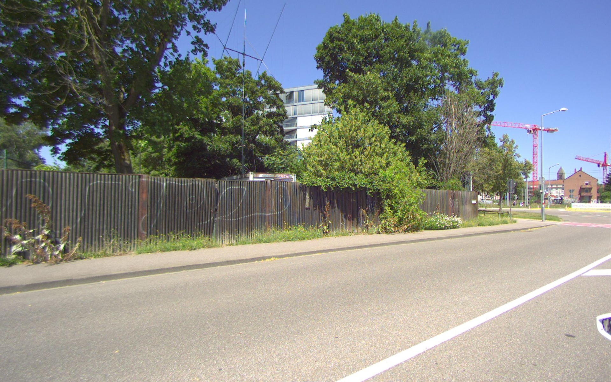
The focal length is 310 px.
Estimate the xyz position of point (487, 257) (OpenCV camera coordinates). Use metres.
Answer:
(4.69, 1.60, 8.20)

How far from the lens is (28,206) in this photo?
7291mm

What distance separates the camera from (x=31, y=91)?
12.7 metres

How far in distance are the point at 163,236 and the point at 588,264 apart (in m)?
10.8

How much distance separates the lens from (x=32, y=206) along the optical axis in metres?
7.31

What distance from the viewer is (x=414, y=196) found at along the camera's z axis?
14757 mm

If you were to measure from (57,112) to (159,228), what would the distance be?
9349 mm

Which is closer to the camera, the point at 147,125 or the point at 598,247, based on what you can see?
the point at 598,247

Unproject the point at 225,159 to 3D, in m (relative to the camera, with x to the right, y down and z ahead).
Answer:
(-7.78, -3.02, 29.69)

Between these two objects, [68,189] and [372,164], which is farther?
[372,164]

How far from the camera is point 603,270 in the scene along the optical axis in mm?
6630

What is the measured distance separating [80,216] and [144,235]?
5.10 ft

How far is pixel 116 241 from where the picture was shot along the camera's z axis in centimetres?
821

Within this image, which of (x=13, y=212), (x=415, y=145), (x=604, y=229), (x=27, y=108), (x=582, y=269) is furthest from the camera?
(x=415, y=145)

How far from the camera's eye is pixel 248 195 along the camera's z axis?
418 inches

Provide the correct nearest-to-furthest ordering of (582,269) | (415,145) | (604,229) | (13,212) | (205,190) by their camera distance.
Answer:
(582,269) → (13,212) → (205,190) → (604,229) → (415,145)

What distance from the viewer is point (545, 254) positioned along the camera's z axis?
28.2ft

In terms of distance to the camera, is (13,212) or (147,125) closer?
(13,212)

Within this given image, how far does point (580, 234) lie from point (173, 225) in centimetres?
1686

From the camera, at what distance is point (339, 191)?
13152 millimetres

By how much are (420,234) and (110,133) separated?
1498cm

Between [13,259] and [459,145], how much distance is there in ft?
83.7

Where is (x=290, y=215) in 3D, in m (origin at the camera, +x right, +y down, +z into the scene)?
(-0.66, 0.80, 11.66)
